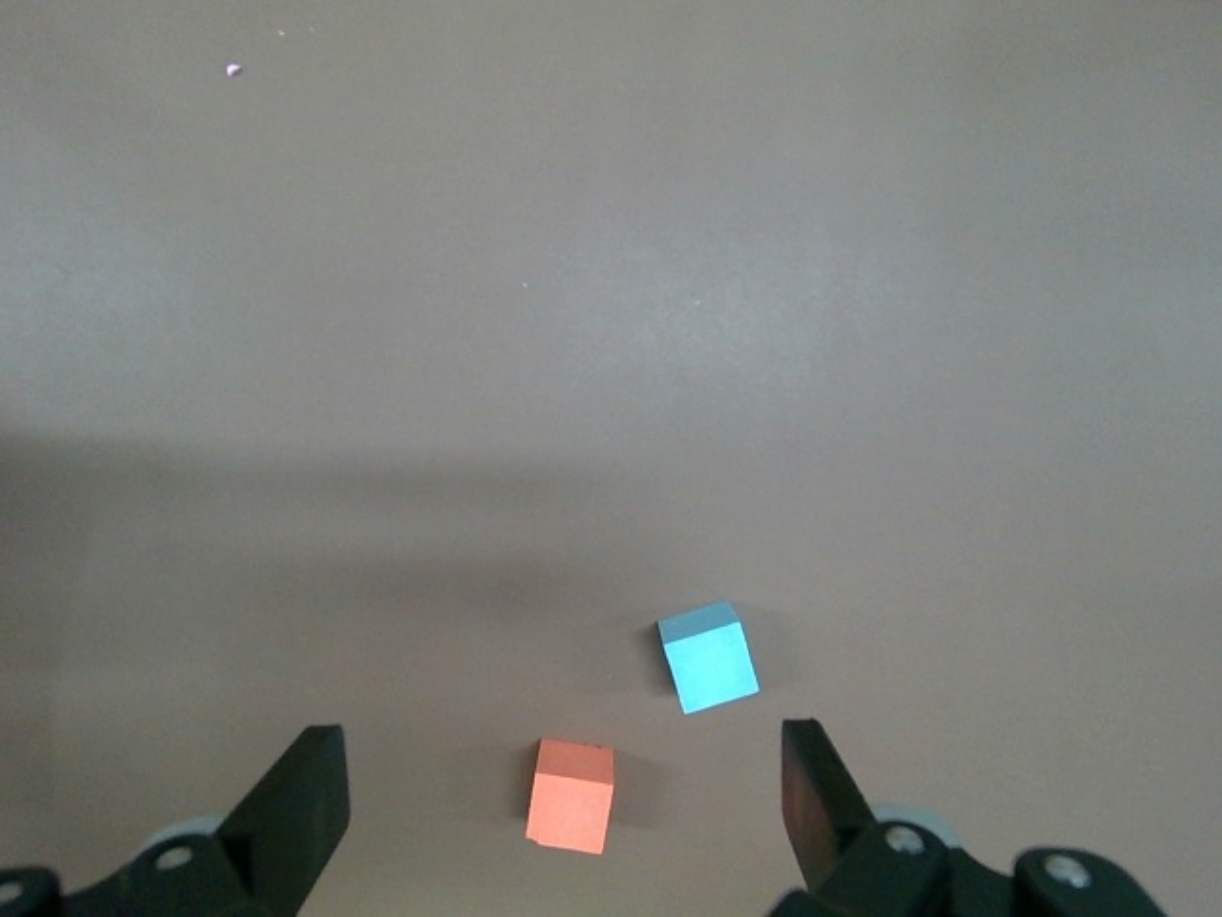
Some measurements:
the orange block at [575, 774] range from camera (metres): 0.58
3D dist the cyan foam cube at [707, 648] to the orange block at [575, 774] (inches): 6
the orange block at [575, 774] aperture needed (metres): 0.06
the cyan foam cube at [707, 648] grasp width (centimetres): 6
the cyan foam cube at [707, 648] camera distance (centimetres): 56
